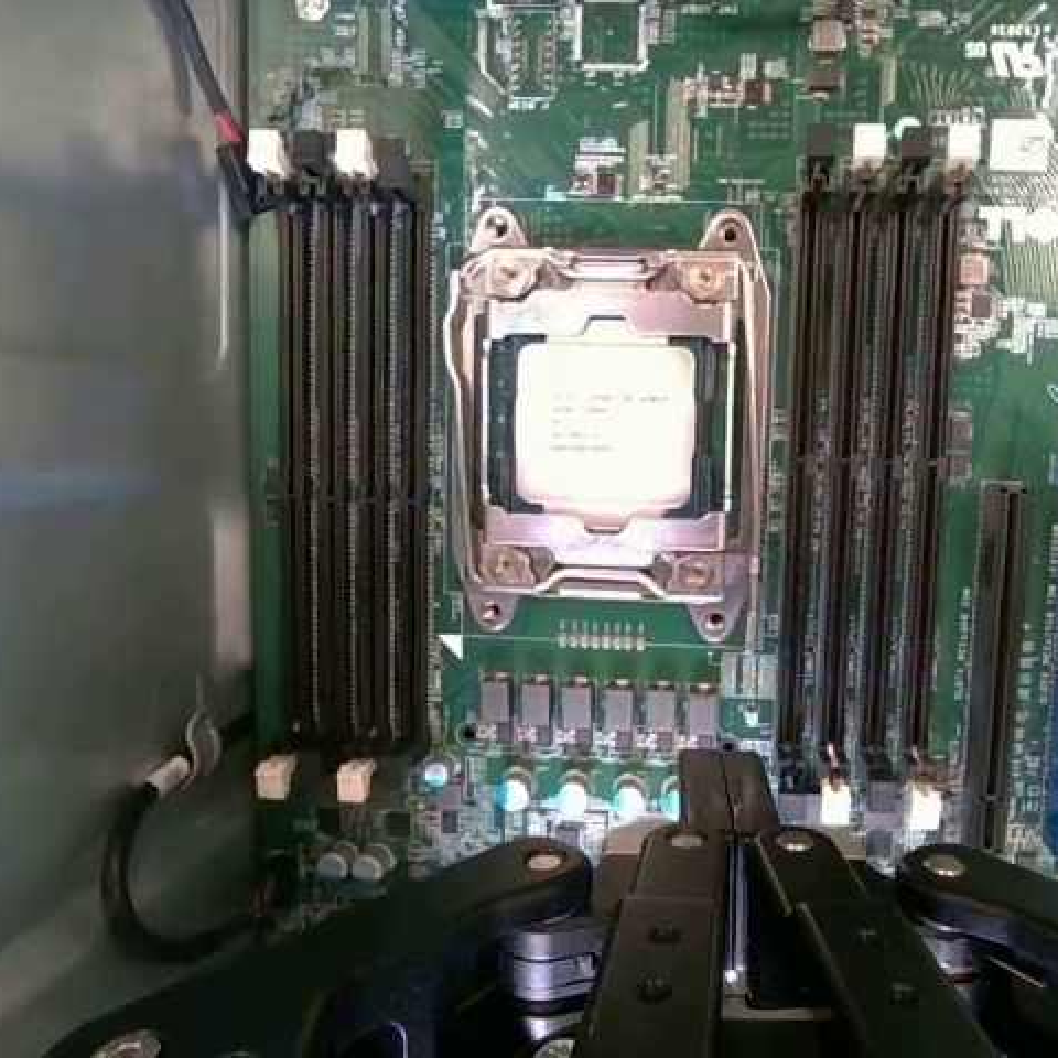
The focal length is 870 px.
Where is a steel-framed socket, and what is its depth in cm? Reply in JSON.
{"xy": [479, 441], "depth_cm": 21.4}
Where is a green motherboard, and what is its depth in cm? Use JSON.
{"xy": [1052, 331], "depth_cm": 20.4}
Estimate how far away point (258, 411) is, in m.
0.217
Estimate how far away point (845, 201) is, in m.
0.199
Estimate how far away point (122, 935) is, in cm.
17.6
